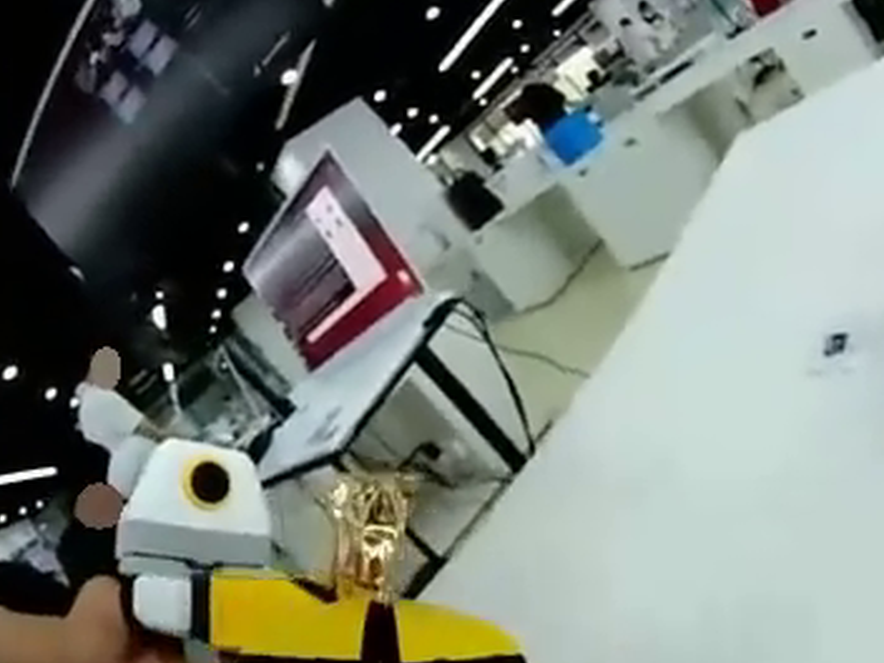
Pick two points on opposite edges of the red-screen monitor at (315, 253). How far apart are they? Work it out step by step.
Real size ≈ 21.8 cm
Opposite edges: (282, 206), (368, 327)
Size in pixels = sqrt((368 - 282)^2 + (327 - 206)^2) = 148 px
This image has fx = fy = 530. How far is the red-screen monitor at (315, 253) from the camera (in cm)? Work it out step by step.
Depth = focal length * real size / size in pixels = 530 * 21.8 / 148 = 78.1 cm
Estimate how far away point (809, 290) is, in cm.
37.1
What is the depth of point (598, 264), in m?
3.575
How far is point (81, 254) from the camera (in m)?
0.809
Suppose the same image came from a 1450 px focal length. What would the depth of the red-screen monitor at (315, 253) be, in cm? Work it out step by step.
Depth = focal length * real size / size in pixels = 1450 * 21.8 / 148 = 213.6 cm
